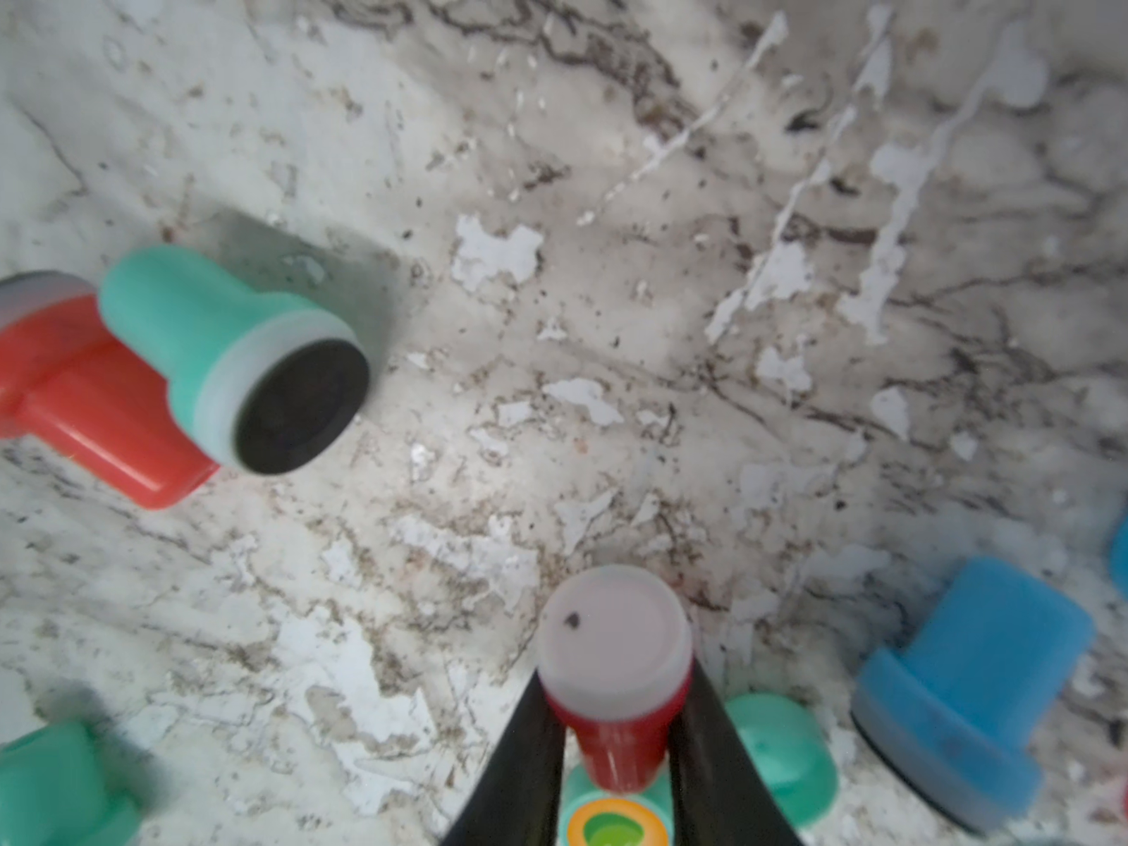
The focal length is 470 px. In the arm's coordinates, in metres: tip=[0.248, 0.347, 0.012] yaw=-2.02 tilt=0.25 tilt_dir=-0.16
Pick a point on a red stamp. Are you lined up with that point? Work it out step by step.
Red stamp: at (618, 739)
Spot straight below the gripper: (606, 690)
Gap right in the picture ≈ 0.003 m
Gap up in the picture ≈ 0.008 m (measured parallel to the ground, though from here the point appears below the landing spot)
Picture right, in the arm's axes = (cos(yaw), sin(yaw)) = (cos(-2.02), sin(-2.02)) = (-0.434, -0.901)
Picture up, in the arm's axes = (-sin(yaw), cos(yaw)) = (0.901, -0.434)
Move = gap right × picture right + gap up × picture up = 0.003 × (-0.434, -0.901) + 0.008 × (0.901, -0.434) = (0.006, -0.006) m
Goal = tip + move = (0.248, 0.347) + (0.006, -0.006) = (0.254, 0.341) m
Length of the move = √(0.006² + (-0.006)²) = 0.008 m
Lined up (within 0.02 m)? 0.008 < 0.02, so yes
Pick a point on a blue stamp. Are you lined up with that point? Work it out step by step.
Blue stamp: at (978, 689)
Spot straight below the gripper: (606, 690)
Gap right in the picture ≈ 0.058 m
Gap up in the picture ≈ 0.017 m
Picture right, in the arm's axes = (cos(yaw), sin(yaw)) = (cos(-2.02), sin(-2.02)) = (-0.434, -0.901)
Picture up, in the arm's axes = (-sin(yaw), cos(yaw)) = (0.901, -0.434)
Move = gap right × picture right + gap up × picture up = 0.058 × (-0.434, -0.901) + 0.017 × (0.901, -0.434) = (-0.010, -0.060) m
Goal = tip + move = (0.248, 0.347) + (-0.010, -0.060) = (0.238, 0.287) m
Length of the move = √((-0.010)² + (-0.060)²) = 0.061 m
Lined up (within 0.02 m)? 0.061 ≥ 0.02, so no
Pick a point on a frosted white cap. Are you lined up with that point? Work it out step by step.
Frosted white cap: at (615, 646)
Spot straight below the gripper: (606, 690)
Gap right in the picture ≈ 0.002 m
Gap up in the picture ≈ 0.021 m
Picture right, in the arm's axes = (cos(yaw), sin(yaw)) = (cos(-2.02), sin(-2.02)) = (-0.434, -0.901)
Picture up, in the arm's axes = (-sin(yaw), cos(yaw)) = (0.901, -0.434)
Move = gap right × picture right + gap up × picture up = 0.002 × (-0.434, -0.901) + 0.021 × (0.901, -0.434) = (0.018, -0.011) m
Goal = tip + move = (0.248, 0.347) + (0.018, -0.011) = (0.266, 0.336) m
Length of the move = √(0.018² + (-0.011)²) = 0.021 m
Lined up (within 0.02 m)? 0.021 ≥ 0.02, so no
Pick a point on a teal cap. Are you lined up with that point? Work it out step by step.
Teal cap: at (792, 754)
Spot straight below the gripper: (606, 690)
Gap right in the picture ≈ 0.037 m
Gap up in the picture ≈ -0.011 m
Picture right, in the arm's axes = (cos(yaw), sin(yaw)) = (cos(-2.02), sin(-2.02)) = (-0.434, -0.901)
Picture up, in the arm's axes = (-sin(yaw), cos(yaw)) = (0.901, -0.434)
Move = gap right × picture right + gap up × picture up = 0.037 × (-0.434, -0.901) + (-0.011) × (0.901, -0.434) = (-0.026, -0.029) m
Goal = tip + move = (0.248, 0.347) + (-0.026, -0.029) = (0.222, 0.318) m
Length of the move = √((-0.026)² + (-0.029)²) = 0.039 m
Lined up (within 0.02 m)? 0.039 ≥ 0.02, so no
